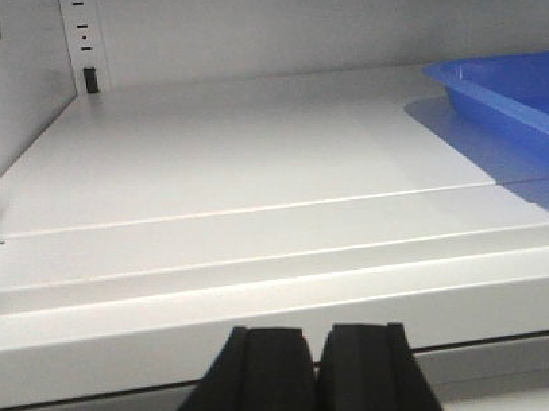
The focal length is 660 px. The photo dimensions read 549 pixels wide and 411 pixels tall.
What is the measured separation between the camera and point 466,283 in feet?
0.781

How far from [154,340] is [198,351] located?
16 mm

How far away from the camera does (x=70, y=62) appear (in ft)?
1.999

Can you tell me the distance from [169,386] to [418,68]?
0.458m

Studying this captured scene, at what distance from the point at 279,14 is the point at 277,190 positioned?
1.109ft

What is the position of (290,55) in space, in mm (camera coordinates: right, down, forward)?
(15, -143, 638)

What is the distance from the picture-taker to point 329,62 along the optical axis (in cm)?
64.4

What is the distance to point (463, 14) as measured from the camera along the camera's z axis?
0.641 metres

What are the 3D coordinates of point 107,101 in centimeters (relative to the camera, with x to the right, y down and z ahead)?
(-14.1, -8.8, 57.7)

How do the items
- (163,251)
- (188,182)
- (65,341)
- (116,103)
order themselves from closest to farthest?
(65,341)
(163,251)
(188,182)
(116,103)

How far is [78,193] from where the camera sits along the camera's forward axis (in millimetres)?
353

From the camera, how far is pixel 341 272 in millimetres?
253

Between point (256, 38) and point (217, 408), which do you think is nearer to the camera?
point (217, 408)

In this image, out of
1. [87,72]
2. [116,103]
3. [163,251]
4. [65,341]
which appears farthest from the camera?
[87,72]

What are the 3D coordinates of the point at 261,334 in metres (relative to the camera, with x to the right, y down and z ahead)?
(-0.002, 0.022, 0.114)

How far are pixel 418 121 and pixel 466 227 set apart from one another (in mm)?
175

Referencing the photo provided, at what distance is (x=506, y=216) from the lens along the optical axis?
0.277 metres

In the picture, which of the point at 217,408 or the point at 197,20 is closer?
the point at 217,408

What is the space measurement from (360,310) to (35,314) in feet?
0.381

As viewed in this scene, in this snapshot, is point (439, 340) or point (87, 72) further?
point (87, 72)

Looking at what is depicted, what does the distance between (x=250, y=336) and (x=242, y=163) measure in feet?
0.892

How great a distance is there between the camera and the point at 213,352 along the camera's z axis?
238 mm

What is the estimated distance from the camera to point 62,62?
580 mm
